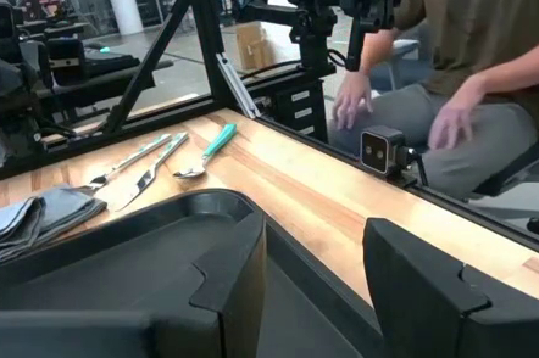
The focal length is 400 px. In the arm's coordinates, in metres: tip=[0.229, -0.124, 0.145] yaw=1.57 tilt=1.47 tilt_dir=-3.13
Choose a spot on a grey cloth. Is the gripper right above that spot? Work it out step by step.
Grey cloth: at (9, 230)
Spot straight below the gripper: below the image
Error right in the image ≈ -0.311 m
Error up in the image ≈ 0.243 m
Image right, in the arm's axes = (cos(yaw), sin(yaw)) = (cos(1.57), sin(1.57)) = (0.001, 1.000)
Image up, in the arm's axes = (-sin(yaw), cos(yaw)) = (-1.000, 0.001)
Move = error right · image right + error up · image up = -0.311 · (0.001, 1.000) + 0.243 · (-1.000, 0.001) = (-0.243, -0.311) m
Goal = tip + move = (0.229, -0.124) + (-0.243, -0.311) = (-0.014, -0.435) m
Length of the move = √((-0.243)² + (-0.311)²) = 0.395 m
Lined up (within 0.02 m)? 0.395 ≥ 0.02, so no
